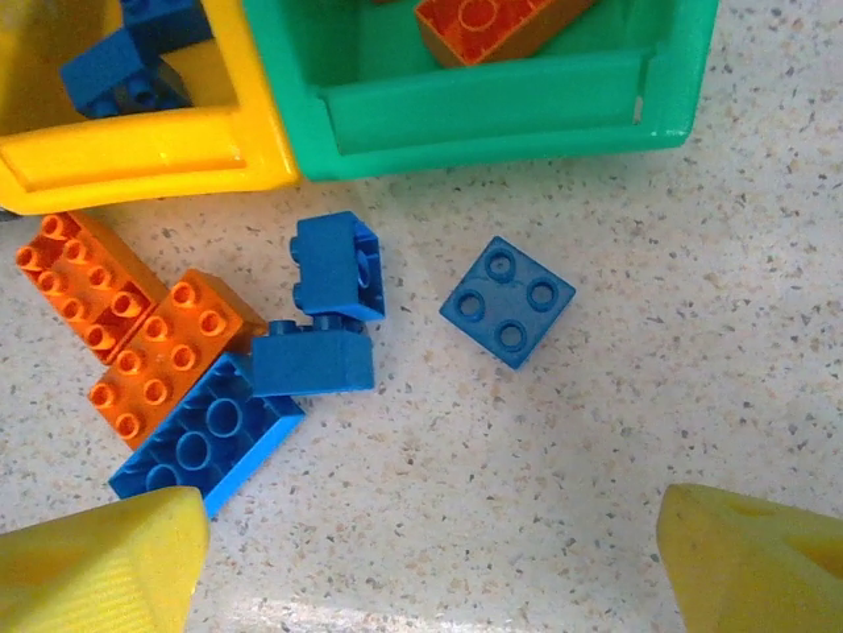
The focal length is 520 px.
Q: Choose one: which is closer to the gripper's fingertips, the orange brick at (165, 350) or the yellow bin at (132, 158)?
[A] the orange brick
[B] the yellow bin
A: [A] the orange brick
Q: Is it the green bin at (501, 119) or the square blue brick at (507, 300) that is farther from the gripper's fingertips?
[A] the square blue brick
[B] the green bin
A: [B] the green bin
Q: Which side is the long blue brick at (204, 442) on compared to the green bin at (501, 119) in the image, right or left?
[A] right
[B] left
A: [B] left
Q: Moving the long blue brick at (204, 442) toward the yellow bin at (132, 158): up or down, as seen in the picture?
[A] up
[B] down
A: [A] up
